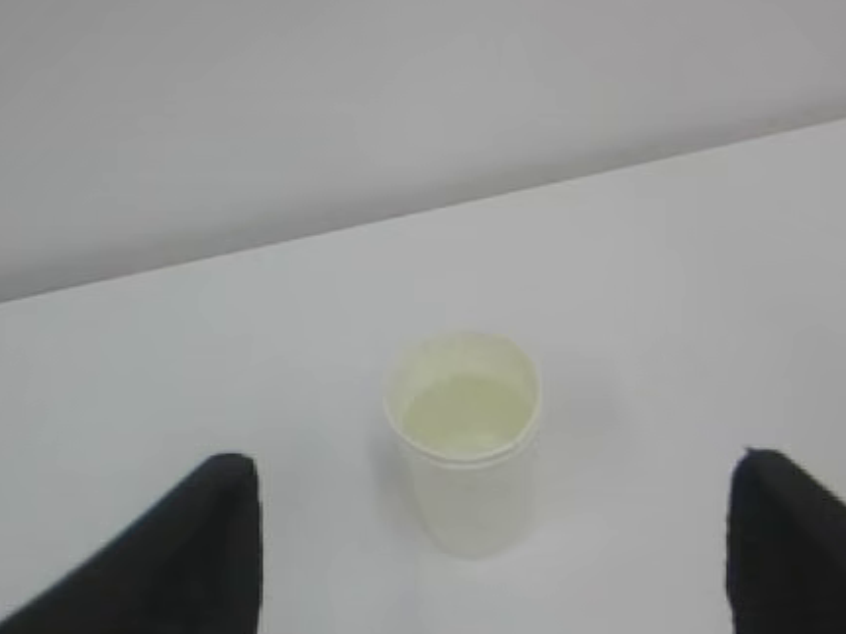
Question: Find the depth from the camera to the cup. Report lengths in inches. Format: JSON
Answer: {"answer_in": 17.7}

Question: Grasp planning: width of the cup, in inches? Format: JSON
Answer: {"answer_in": 2.1}

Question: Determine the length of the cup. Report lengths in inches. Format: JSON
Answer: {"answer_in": 4.0}

